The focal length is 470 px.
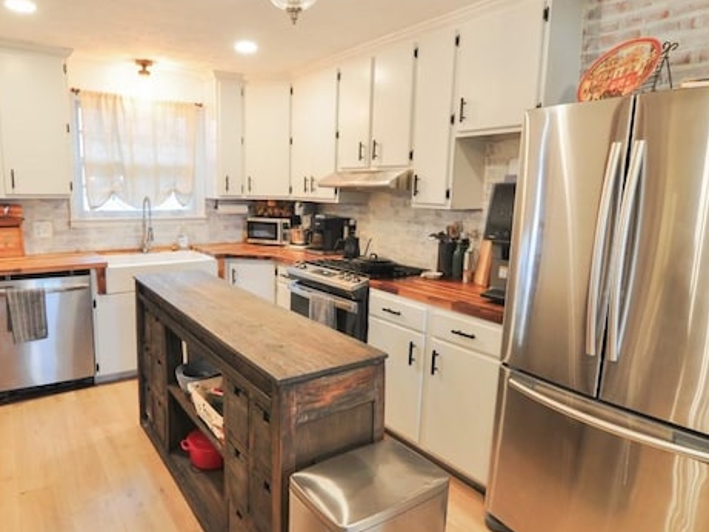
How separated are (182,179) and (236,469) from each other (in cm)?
316

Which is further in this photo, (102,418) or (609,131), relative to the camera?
(102,418)

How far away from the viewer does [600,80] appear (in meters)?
2.21

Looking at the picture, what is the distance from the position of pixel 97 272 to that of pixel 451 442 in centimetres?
264

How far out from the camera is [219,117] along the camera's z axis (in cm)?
409

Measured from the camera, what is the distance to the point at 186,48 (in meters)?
3.30

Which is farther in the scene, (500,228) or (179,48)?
(179,48)

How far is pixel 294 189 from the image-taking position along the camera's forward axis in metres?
4.16

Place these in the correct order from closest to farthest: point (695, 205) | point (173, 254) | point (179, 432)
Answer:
point (695, 205)
point (179, 432)
point (173, 254)

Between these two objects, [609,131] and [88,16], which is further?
[88,16]

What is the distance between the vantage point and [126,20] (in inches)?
107

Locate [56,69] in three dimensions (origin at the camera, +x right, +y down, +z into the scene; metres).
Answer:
(-2.18, -1.43, 3.24)

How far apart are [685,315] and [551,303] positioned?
1.39ft

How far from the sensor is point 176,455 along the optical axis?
2463 mm

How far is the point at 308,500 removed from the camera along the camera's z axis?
1334 millimetres

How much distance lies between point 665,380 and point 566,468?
1.70 ft

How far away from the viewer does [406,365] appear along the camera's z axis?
2.77m

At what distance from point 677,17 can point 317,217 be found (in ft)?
8.84

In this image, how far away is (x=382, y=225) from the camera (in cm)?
380

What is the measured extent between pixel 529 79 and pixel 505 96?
0.14 meters

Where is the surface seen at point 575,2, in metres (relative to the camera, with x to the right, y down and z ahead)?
(1.09, -1.31, 2.47)

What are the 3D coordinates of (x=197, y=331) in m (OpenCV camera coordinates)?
(-0.67, 0.28, 1.96)

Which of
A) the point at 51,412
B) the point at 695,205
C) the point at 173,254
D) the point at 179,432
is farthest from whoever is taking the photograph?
the point at 173,254
